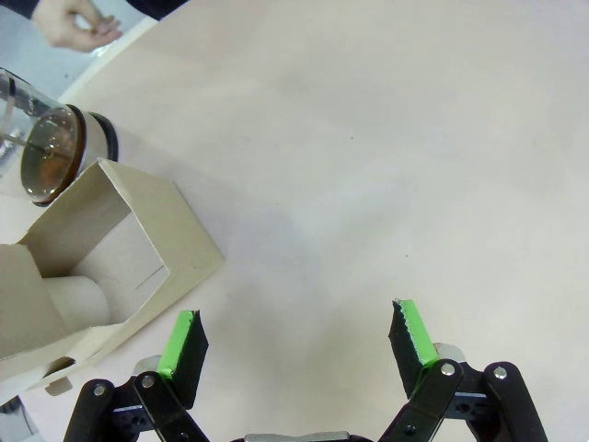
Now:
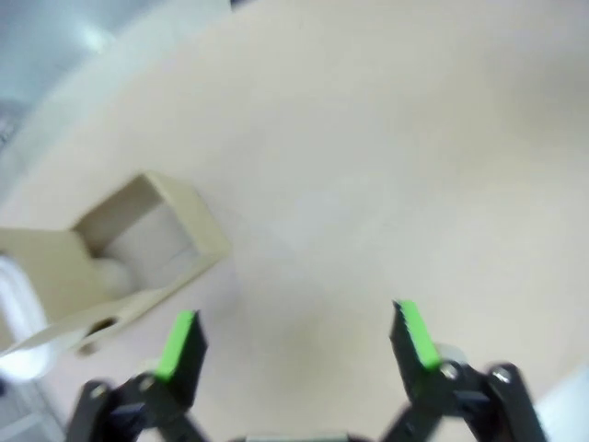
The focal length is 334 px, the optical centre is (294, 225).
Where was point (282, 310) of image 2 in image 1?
[293, 340]
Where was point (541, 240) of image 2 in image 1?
out of view
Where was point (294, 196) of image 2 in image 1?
[302, 191]
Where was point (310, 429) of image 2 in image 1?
out of view
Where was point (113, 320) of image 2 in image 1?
[71, 357]
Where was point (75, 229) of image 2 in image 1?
[22, 243]
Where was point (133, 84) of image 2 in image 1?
[110, 69]
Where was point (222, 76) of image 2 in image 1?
[209, 50]
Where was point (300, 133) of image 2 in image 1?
[308, 111]
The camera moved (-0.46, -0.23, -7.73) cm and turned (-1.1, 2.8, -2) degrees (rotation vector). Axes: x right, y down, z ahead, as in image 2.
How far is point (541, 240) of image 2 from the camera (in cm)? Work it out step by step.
Same point in image 1: out of view, so can't triangulate
Depth by eye ≈ 29.8 cm
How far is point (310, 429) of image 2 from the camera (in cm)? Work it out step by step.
Same point in image 1: out of view, so can't triangulate
Depth by eye ≈ 31.0 cm
